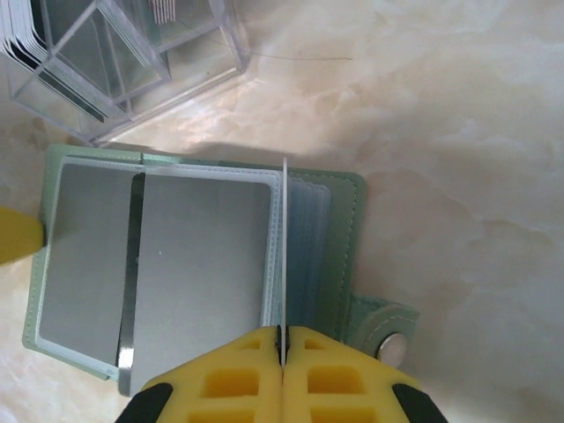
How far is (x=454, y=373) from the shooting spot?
0.11 m

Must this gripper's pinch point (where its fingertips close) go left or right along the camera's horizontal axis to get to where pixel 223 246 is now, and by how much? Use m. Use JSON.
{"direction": "left", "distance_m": 0.022}

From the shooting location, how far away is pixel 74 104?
0.14 meters

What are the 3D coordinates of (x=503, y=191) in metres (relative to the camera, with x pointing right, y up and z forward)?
(0.067, 0.007, 0.104)

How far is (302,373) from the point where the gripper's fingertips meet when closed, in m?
0.03

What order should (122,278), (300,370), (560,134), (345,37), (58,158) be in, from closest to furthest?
1. (300,370)
2. (560,134)
3. (345,37)
4. (122,278)
5. (58,158)

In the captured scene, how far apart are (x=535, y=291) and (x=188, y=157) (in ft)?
0.44

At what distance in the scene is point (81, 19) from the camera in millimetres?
104

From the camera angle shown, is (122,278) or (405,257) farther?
(122,278)

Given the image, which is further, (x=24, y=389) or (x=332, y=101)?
(x=24, y=389)

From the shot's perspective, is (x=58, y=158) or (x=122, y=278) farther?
(x=58, y=158)

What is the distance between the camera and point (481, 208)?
10.6cm

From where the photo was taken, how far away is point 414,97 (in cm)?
11.5

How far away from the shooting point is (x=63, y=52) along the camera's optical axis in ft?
0.37

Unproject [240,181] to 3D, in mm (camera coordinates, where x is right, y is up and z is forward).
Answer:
(-15, 12, 124)

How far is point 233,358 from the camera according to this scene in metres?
0.07

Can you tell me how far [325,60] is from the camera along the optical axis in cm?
12.8

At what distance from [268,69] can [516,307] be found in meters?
0.12

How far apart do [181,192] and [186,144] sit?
1.13 inches

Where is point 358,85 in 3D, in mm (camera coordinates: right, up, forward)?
(27, 46, 123)

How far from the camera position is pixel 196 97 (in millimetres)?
151

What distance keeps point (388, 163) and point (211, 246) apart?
0.227 feet

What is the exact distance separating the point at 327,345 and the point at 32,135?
0.21 m

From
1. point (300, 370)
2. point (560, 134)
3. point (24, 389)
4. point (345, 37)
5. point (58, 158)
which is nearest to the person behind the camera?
point (300, 370)

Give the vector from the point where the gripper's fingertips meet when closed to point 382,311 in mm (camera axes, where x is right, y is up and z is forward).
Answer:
(33, 3, 22)

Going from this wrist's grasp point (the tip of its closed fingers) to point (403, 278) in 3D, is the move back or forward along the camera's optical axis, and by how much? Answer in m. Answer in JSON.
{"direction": "forward", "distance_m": 0.021}

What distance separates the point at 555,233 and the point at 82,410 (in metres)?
0.21
